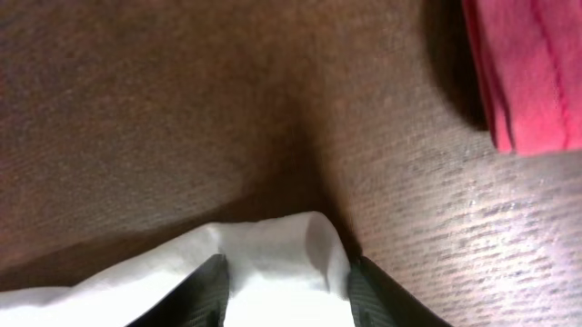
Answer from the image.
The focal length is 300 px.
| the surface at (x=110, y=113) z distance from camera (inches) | 3.6 |
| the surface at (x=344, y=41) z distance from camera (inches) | 3.0 |
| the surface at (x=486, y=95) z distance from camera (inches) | 2.7 |
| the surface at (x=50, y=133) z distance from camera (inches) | 3.8 |
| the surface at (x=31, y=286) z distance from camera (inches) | 4.7 |
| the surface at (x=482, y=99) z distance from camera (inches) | 3.0 |
